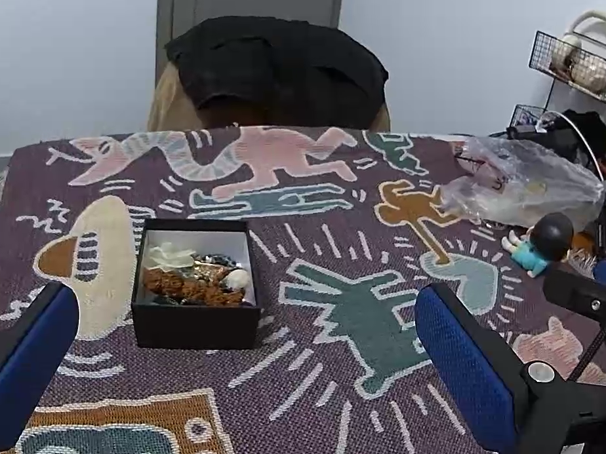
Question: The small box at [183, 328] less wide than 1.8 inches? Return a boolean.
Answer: false

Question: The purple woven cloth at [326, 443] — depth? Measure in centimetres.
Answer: 25.3 centimetres

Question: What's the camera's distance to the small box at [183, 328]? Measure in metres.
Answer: 0.310 metres

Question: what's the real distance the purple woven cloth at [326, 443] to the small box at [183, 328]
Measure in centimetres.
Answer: 14.9 centimetres

